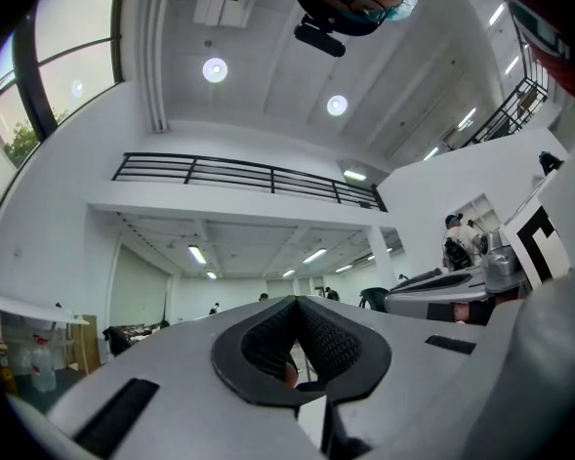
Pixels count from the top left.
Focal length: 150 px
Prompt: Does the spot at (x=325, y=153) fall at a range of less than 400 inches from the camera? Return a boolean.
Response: true

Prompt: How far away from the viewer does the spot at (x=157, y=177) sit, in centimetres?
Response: 195.3

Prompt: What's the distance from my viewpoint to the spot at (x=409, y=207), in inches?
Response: 104.4

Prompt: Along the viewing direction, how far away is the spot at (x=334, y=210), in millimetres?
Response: 2676

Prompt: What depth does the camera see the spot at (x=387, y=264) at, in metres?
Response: 2.434

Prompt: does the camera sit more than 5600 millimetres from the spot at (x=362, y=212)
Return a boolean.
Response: false

